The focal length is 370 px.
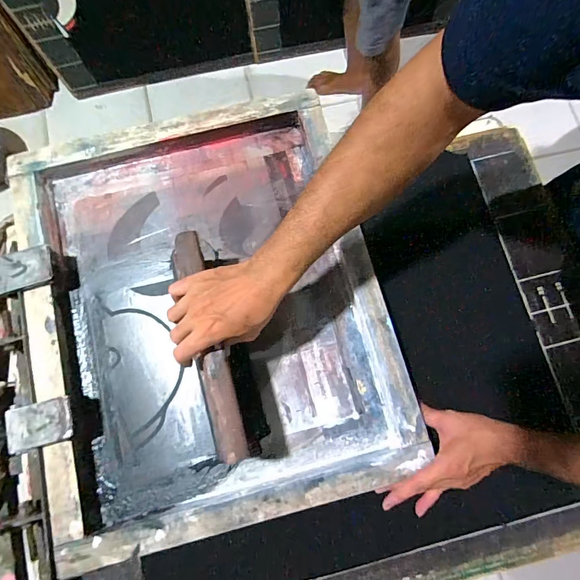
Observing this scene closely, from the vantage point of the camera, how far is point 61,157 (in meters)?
0.549

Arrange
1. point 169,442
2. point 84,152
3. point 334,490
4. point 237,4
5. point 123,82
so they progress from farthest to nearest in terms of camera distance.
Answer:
point 123,82
point 237,4
point 84,152
point 169,442
point 334,490

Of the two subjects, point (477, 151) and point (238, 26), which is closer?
point (477, 151)

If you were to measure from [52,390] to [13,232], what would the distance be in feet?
0.851

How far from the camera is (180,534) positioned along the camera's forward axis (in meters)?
0.435

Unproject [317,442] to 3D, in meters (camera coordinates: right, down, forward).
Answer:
(0.037, 0.205, 0.485)

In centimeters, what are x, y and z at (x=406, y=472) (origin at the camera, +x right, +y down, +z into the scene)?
(14.4, 22.5, 44.4)

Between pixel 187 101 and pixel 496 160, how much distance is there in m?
1.404

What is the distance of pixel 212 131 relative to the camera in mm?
567

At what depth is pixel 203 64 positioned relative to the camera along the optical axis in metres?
1.465

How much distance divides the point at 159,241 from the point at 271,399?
28.5 cm

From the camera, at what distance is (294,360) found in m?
0.512

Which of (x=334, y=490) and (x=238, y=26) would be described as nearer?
(x=334, y=490)

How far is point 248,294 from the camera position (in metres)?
0.381

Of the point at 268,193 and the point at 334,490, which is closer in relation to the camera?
the point at 334,490

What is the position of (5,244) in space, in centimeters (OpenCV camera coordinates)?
(-42.4, -6.6, 55.8)

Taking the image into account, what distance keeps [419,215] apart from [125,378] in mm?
494

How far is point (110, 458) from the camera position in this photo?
0.490m

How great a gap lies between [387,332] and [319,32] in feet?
4.629

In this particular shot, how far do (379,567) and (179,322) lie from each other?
1.314 ft

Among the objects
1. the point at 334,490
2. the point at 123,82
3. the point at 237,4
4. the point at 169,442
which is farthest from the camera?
the point at 123,82

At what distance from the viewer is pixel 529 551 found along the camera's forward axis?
1.495 feet

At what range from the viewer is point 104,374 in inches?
20.14
